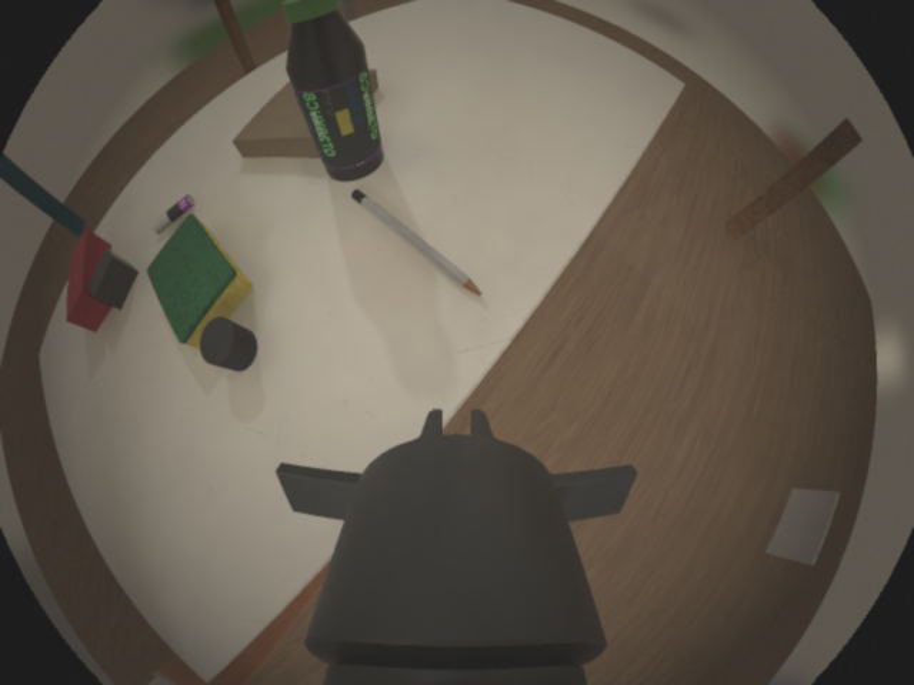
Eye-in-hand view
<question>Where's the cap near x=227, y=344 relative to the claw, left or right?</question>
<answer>left</answer>
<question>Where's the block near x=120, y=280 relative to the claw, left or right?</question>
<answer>left</answer>
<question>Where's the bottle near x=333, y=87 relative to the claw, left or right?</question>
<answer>left</answer>
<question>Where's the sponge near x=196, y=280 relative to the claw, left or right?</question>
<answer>left</answer>
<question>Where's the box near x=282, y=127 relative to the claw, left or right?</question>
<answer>left</answer>
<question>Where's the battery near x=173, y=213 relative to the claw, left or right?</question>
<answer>left</answer>
